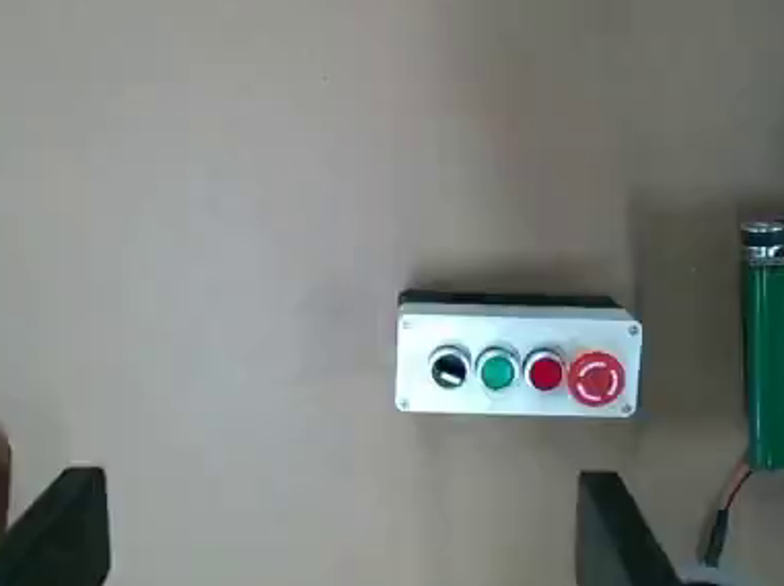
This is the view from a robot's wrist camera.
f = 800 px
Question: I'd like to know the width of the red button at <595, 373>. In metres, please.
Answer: 0.036 metres

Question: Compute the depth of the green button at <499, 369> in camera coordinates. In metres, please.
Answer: 0.548 metres

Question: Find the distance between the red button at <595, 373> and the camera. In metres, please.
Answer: 0.539 metres

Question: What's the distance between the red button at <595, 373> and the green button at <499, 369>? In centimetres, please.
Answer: 6.5 centimetres

